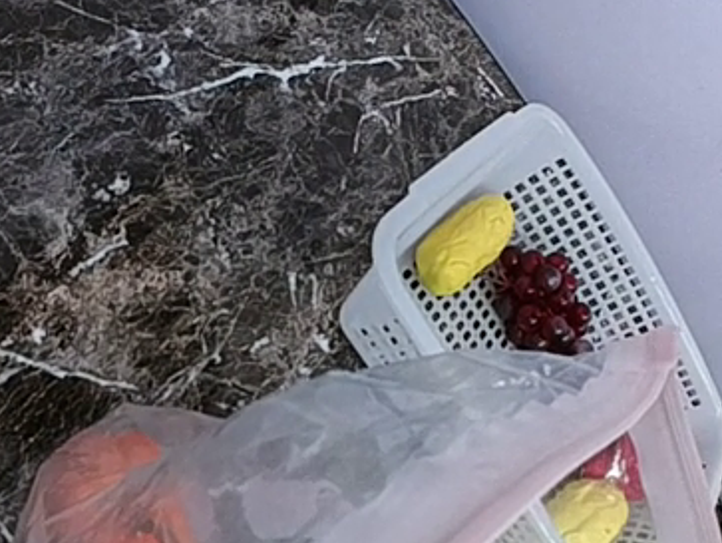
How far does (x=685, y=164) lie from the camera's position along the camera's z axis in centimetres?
68.3

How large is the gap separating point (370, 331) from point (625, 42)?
0.464 m

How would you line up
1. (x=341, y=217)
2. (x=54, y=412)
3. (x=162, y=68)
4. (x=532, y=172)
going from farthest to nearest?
(x=532, y=172), (x=341, y=217), (x=162, y=68), (x=54, y=412)

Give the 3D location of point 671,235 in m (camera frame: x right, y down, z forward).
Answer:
(0.355, -0.046, 0.730)

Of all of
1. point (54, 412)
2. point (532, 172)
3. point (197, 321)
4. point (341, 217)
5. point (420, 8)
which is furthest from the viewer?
point (420, 8)

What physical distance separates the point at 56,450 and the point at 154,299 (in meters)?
0.107

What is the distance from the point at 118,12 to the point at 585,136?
20.51 inches

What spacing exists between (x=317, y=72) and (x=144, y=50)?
14.5cm

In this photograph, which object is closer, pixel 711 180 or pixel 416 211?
pixel 416 211

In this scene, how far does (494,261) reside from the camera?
0.558 metres

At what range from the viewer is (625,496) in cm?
51.6

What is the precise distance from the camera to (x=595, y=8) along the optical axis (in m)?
0.668

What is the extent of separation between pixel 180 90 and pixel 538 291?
305 millimetres

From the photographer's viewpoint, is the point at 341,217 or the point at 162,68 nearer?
the point at 162,68

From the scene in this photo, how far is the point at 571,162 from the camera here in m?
0.525

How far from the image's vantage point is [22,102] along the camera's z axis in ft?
1.232

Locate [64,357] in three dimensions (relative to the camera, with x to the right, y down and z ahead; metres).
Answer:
(-0.159, 0.045, 0.342)

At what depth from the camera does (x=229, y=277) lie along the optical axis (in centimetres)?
42.2

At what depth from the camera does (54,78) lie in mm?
394

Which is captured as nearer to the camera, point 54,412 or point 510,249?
point 54,412

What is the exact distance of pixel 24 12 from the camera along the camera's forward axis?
1.299 feet

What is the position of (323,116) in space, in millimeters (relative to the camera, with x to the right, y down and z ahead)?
(-27, -119, 518)

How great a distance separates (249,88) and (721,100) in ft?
1.563
